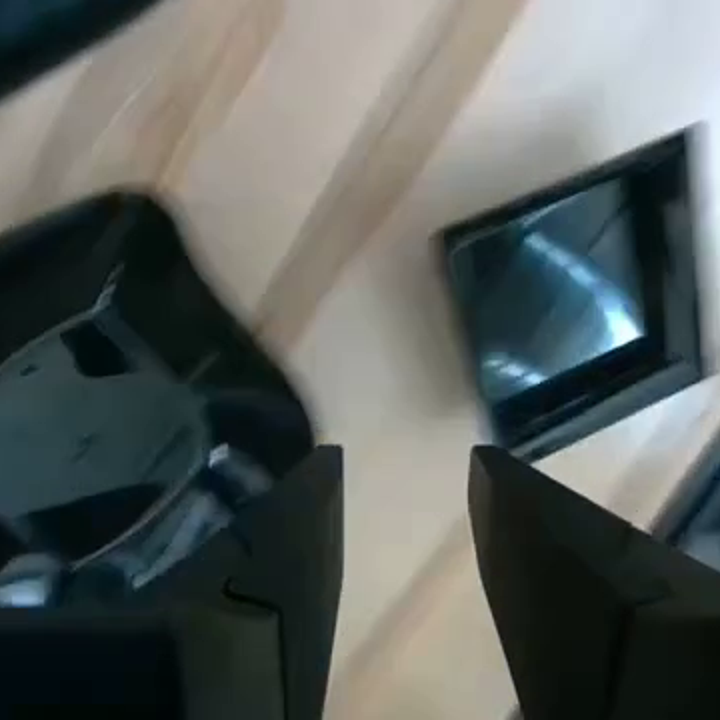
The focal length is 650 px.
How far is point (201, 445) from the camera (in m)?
0.13
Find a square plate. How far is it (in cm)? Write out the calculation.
Location: (587, 301)
Opposite edges: (466, 353), (695, 258)
Span in pixels = √((695 - 466)² + (353 - 258)²) = 248 px
Physical span ≈ 5.9 cm
Depth = focal length · physical span / span in pixels = 650 · 5.9 / 248 = 15.5 cm
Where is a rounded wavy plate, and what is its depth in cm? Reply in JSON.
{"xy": [9, 461], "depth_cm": 12.3}
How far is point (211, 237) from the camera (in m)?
0.13
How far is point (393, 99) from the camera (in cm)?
13.2
